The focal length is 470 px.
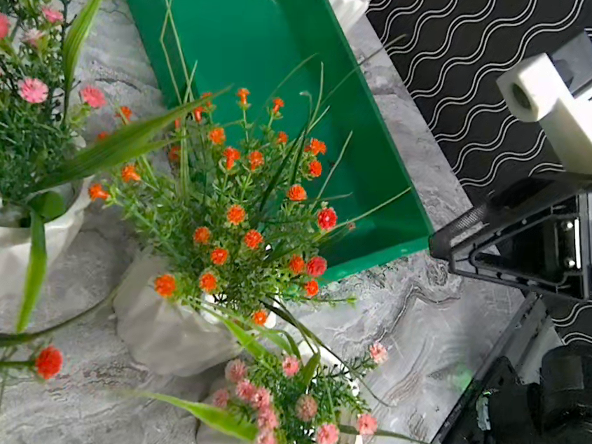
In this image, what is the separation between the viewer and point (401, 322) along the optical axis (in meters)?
0.507

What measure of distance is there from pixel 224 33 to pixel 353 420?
1.359ft

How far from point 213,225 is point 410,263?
373 millimetres

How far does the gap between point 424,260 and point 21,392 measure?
0.452 meters

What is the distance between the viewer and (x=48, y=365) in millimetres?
142

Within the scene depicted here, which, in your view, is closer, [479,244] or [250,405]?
[250,405]

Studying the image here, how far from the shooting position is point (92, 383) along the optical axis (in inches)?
11.51

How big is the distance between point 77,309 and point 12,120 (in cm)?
14.0

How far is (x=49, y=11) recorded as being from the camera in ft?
0.666

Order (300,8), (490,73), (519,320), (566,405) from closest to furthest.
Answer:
(566,405) → (300,8) → (519,320) → (490,73)

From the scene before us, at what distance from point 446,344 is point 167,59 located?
0.408m

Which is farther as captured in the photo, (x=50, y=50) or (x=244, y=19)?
(x=244, y=19)

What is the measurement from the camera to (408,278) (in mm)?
546

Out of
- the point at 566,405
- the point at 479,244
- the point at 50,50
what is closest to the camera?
the point at 50,50

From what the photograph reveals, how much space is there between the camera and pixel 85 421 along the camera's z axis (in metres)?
0.281

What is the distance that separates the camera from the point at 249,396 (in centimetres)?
20.8

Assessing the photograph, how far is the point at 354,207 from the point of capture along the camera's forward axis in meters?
0.533

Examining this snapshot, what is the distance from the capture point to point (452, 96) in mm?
775

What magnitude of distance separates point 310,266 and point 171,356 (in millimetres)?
117

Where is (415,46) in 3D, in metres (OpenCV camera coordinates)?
(0.197, -0.269, 0.796)

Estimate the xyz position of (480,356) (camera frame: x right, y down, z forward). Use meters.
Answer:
(0.230, 0.157, 0.574)

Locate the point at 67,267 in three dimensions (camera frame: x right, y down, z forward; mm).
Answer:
(-152, 29, 315)

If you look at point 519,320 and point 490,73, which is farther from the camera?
point 490,73
